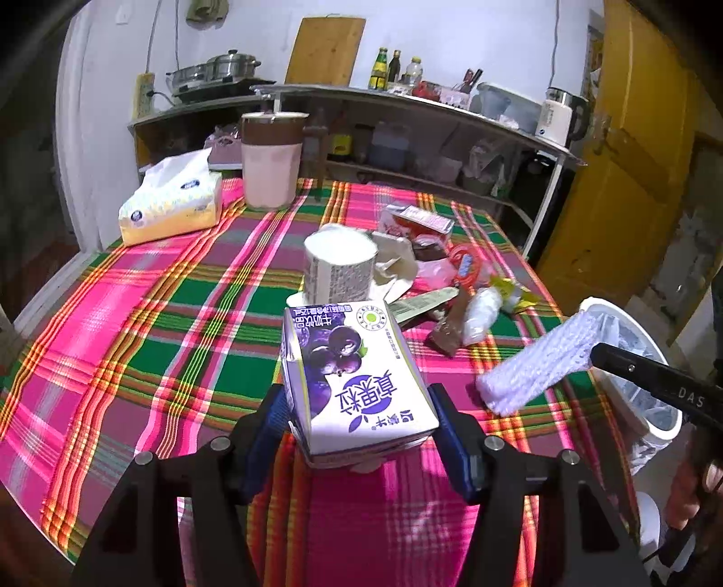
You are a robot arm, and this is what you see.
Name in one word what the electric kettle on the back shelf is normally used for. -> Boiling
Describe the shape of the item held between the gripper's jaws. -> It is a rectangular box.
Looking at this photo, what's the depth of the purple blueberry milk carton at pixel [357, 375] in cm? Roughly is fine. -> approximately 10 centimeters
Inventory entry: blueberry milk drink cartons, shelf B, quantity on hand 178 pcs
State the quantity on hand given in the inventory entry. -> 178 pcs
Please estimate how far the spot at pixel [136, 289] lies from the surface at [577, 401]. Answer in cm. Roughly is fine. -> approximately 42 centimeters
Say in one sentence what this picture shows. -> A gripper holds a blueberry drink carton over a table with a colorful plaid cloth and assorted clutter, with kitchen shelves in the background.
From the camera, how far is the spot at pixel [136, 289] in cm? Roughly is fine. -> approximately 20 centimeters
